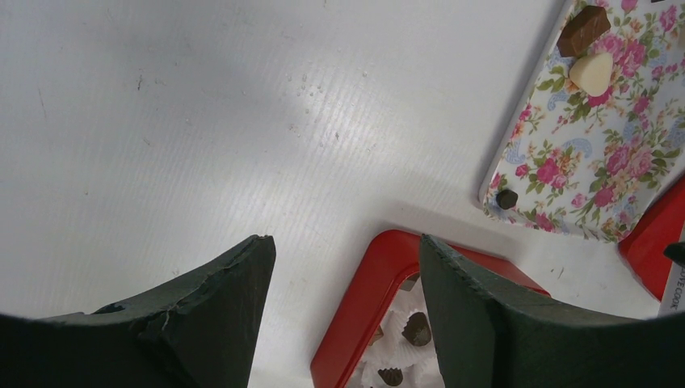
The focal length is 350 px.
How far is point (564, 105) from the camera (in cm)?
30.4
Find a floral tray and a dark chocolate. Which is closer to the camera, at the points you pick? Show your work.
Floral tray: at (588, 162), depth ≈ 34.0 cm
Dark chocolate: at (586, 27), depth ≈ 26.6 cm
Depths: 26.6 < 34.0
Closer to the camera: dark chocolate
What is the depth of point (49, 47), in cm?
19.9
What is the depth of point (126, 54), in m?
0.21
